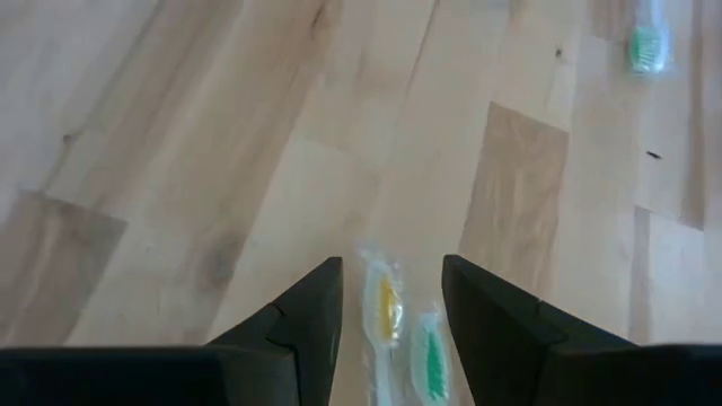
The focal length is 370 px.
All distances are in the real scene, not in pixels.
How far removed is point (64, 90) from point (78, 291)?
0.082 m

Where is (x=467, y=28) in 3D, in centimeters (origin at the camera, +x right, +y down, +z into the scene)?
(5.8, -9.8, 20.0)

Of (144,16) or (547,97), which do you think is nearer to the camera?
(144,16)

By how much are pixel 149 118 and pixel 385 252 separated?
0.113m

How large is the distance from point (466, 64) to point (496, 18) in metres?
0.041

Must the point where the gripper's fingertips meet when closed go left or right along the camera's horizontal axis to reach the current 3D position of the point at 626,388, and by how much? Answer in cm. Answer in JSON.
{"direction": "right", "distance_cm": 2.1}

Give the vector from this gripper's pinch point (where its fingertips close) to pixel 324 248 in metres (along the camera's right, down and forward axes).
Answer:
(-0.026, -0.002, 0.041)

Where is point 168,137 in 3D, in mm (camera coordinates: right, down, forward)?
(-80, -29, 150)

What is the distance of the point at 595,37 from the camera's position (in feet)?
0.721

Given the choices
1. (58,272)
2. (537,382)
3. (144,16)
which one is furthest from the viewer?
(144,16)

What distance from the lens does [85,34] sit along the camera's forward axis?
154mm

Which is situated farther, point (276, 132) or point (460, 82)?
point (460, 82)

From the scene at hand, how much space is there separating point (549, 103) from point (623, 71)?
62 millimetres

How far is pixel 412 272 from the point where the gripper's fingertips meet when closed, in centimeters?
4.8

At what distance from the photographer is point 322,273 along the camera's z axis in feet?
0.297

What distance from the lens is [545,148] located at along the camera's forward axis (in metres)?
0.189

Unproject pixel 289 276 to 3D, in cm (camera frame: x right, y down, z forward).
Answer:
(-2.9, 2.8, 14.5)

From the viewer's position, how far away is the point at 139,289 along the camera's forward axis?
0.435ft

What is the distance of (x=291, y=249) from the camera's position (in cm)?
14.8

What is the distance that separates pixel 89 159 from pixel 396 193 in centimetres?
12.5

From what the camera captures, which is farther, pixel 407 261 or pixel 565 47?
pixel 565 47

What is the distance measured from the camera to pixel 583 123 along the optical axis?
7.83 inches

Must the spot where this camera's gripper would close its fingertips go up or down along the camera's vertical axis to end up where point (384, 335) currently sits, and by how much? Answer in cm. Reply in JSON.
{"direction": "down", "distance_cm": 3.2}

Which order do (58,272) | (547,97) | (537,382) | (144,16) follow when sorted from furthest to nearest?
(547,97)
(144,16)
(58,272)
(537,382)

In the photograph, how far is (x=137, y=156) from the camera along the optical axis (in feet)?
0.477

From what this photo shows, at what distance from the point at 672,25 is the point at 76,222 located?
1.153ft

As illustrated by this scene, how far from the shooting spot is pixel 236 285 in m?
0.140
